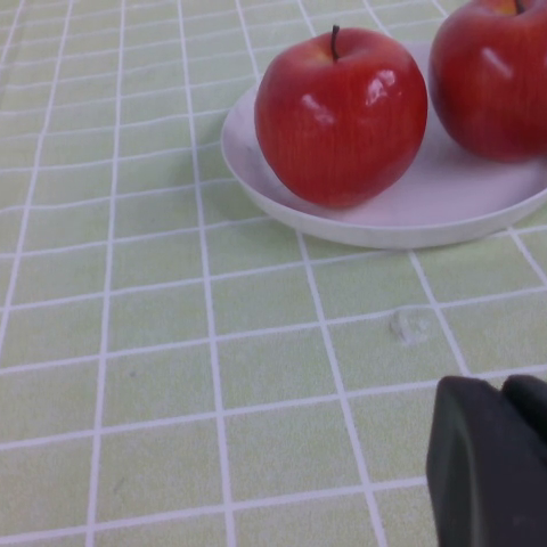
Right or left: which direction should I push the white plate at 455,196 to close its gap with the photo's centre line?

left

If someone accidentally deleted half the image and the part of the white plate at 455,196 vanished, which half went, left or right?

right

